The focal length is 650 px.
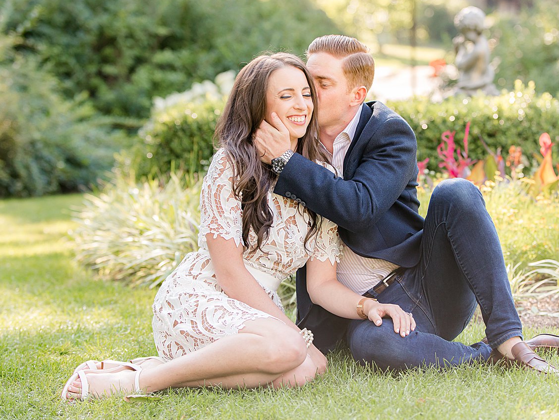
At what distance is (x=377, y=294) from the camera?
2.81 metres

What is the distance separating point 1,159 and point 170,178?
4.88m

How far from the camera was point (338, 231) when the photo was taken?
278 centimetres

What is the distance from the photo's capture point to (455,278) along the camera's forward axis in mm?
2654

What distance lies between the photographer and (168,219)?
494 centimetres

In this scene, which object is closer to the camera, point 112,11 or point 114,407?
point 114,407

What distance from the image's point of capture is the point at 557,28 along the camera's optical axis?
1227 cm

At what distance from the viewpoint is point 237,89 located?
2.63 meters

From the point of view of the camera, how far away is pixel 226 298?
2570 mm

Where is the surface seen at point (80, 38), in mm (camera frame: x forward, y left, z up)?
(12849, 3835, 3297)

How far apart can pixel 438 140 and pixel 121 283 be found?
294 centimetres

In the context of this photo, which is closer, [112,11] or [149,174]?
[149,174]

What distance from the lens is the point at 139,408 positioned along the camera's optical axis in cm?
242

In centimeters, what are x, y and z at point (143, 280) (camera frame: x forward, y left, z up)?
(471, 97, -50)

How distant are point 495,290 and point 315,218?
0.77 metres

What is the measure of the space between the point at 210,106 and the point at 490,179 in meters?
2.65

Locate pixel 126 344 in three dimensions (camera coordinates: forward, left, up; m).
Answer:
(3.36, 0.78, -0.68)

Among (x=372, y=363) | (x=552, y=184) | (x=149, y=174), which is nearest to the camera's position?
(x=372, y=363)

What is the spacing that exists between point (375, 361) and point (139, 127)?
448 inches

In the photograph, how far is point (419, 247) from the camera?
9.04 feet

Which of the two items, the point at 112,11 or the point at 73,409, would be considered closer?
the point at 73,409

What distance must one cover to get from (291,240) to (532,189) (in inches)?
101

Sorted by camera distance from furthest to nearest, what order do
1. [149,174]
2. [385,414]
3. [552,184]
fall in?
1. [149,174]
2. [552,184]
3. [385,414]
